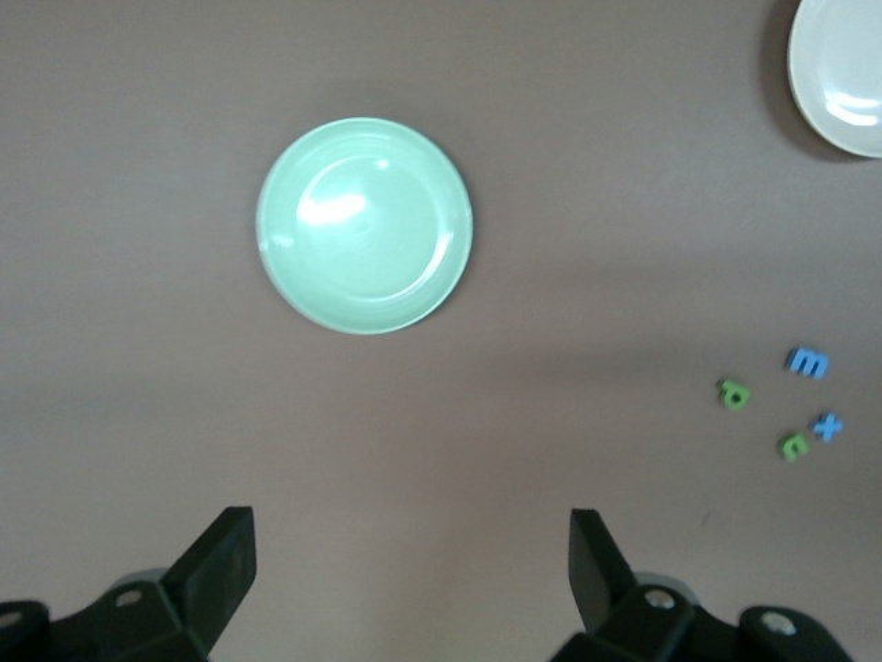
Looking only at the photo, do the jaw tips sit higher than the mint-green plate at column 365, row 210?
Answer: No.
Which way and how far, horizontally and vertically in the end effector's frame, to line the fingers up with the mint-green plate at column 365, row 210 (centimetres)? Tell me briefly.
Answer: Move the gripper 6.7 cm left and 15.3 cm up.
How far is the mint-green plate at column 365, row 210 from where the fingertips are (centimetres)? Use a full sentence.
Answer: The gap between the jaw tips and the mint-green plate at column 365, row 210 is about 40.3 cm.
